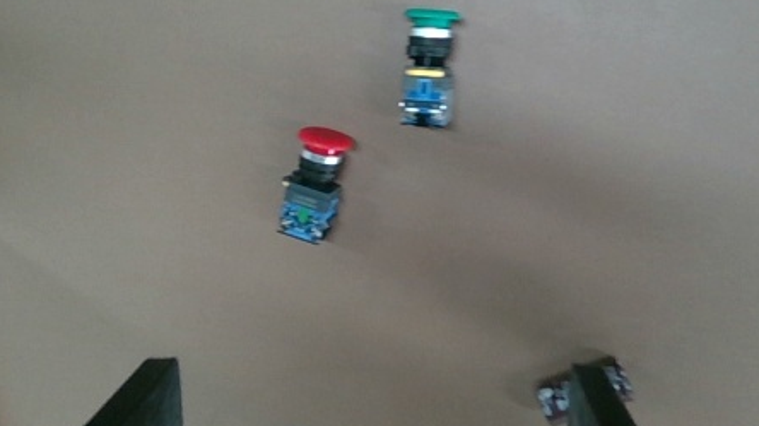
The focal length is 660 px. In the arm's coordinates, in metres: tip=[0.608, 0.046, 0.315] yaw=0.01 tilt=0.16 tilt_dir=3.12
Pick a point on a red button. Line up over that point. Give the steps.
Red button: at (323, 141)
Going straight down, the gripper lands at: (478, 173)
Offset right in the image: about -0.106 m
Offset up in the image: about 0.026 m
Image right, in the arm's axes = (cos(yaw), sin(yaw)) = (cos(0.01), sin(0.01)) = (1.000, 0.010)
Image up, in the arm's axes = (-sin(yaw), cos(yaw)) = (-0.010, 1.000)
Move = offset right * image right + offset up * image up = -0.106 * (1.000, 0.010) + 0.026 * (-0.010, 1.000) = (-0.106, 0.025) m
New position = tip + move = (0.608, 0.046) + (-0.106, 0.025) = (0.502, 0.071) m
Distance to move = sqrt((-0.106)^2 + 0.025^2) = 0.109 m
Lined up to begin with (within 0.02 m)? 0.109 >= 0.02, so no
